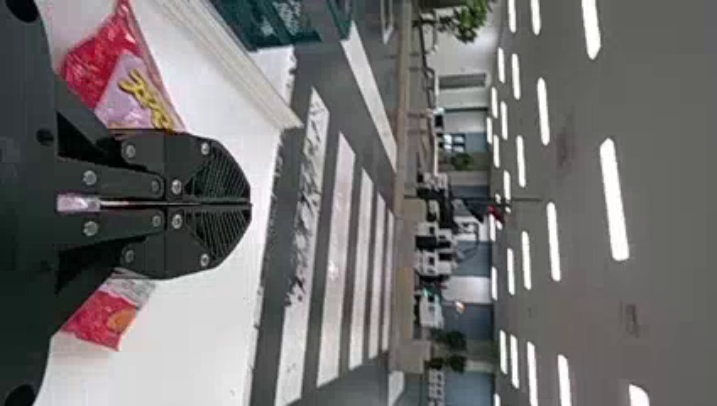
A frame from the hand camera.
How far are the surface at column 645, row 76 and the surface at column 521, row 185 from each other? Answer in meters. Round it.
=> 5.6
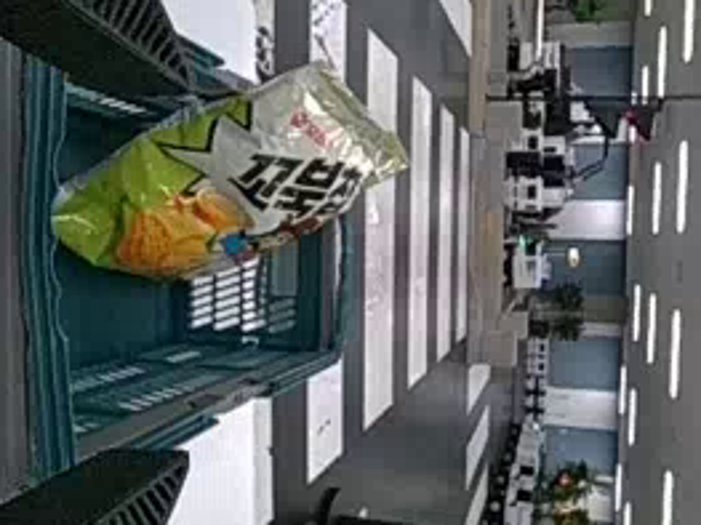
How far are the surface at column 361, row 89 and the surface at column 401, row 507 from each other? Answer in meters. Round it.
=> 2.9
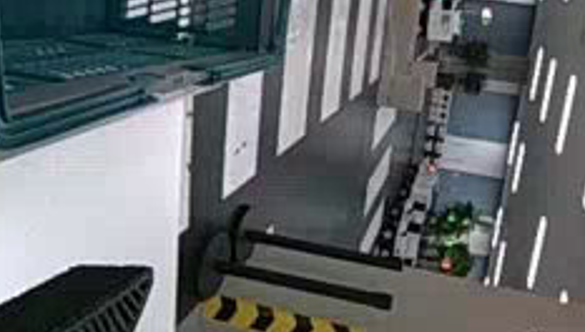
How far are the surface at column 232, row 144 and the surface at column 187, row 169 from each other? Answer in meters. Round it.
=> 0.4
